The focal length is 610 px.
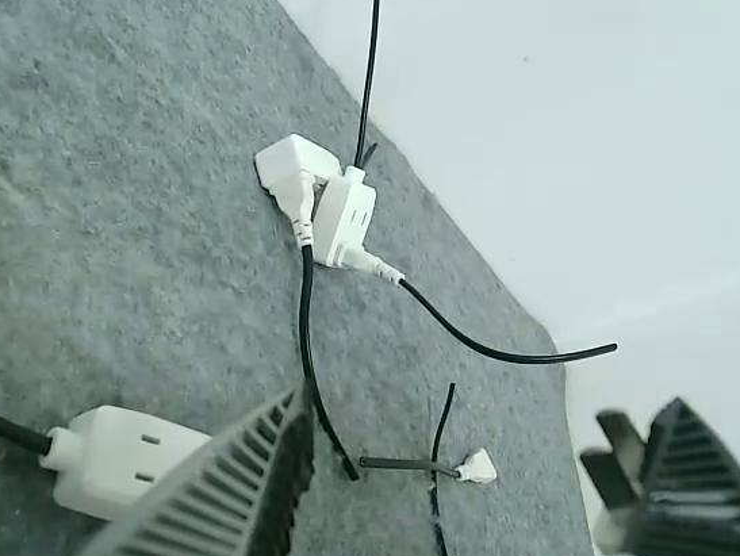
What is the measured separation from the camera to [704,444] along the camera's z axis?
10.1 cm

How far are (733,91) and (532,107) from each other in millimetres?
179

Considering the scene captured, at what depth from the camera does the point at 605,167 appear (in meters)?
0.62

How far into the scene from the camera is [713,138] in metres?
0.59

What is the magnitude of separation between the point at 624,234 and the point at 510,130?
0.702 feet

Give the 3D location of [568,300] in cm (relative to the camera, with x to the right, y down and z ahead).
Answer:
(25.8, 3.0, 79.0)

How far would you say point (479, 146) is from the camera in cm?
58.3

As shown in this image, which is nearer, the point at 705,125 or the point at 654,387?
the point at 705,125

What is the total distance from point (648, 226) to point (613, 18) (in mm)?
271

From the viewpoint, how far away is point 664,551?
8.0cm

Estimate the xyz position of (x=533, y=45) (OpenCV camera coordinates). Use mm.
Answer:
(134, -190, 506)

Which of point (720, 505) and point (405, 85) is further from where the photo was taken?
point (405, 85)

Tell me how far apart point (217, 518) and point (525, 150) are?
0.56m

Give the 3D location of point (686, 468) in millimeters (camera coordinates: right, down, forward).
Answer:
(50, 30, 96)

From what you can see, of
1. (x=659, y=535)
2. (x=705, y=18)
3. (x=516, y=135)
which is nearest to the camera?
(x=659, y=535)

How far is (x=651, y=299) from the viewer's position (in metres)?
0.79

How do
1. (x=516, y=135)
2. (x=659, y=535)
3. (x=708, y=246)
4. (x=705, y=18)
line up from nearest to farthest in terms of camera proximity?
(x=659, y=535) < (x=705, y=18) < (x=516, y=135) < (x=708, y=246)

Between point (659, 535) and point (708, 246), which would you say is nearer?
point (659, 535)

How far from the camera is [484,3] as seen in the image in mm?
476

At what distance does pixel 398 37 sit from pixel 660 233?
0.39 metres

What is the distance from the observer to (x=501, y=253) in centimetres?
70.0

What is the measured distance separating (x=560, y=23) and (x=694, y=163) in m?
0.23

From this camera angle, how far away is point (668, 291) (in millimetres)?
781
